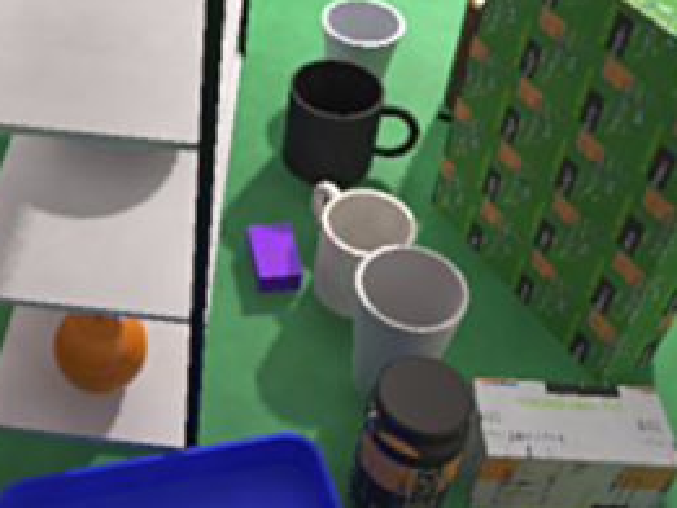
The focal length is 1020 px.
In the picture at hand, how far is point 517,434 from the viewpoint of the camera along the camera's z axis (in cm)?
71.8

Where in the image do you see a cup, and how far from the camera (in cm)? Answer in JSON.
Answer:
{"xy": [405, 299], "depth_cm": 79.4}

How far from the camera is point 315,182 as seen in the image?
0.946 meters

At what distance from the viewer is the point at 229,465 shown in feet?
2.400

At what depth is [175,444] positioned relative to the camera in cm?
74.3

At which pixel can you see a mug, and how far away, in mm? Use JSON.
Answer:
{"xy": [356, 229], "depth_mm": 874}

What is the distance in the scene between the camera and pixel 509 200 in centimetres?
85.3

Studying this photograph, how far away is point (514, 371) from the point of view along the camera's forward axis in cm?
83.9

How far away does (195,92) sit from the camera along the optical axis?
556 millimetres

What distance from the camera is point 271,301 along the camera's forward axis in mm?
851
